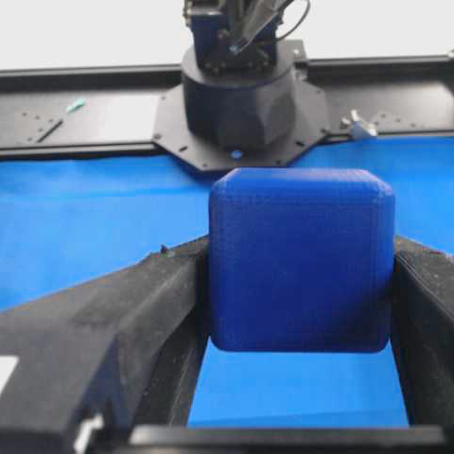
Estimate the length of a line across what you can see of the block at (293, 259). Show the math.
Actual size ≈ 4.3 cm
Opposite edges: (209, 259), (393, 261)
Apparent size = sqrt((393 - 209)^2 + (261 - 259)^2) = 184 px
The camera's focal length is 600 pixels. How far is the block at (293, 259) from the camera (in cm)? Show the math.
Distance from the camera = focal length * actual size / apparent size = 600 * 4.3 / 184 = 14.0 cm
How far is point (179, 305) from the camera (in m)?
0.129
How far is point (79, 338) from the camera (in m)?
0.092
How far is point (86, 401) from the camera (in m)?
0.091
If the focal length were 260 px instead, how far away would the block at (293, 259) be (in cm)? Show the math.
Distance from the camera = focal length * actual size / apparent size = 260 * 4.3 / 184 = 6.1 cm
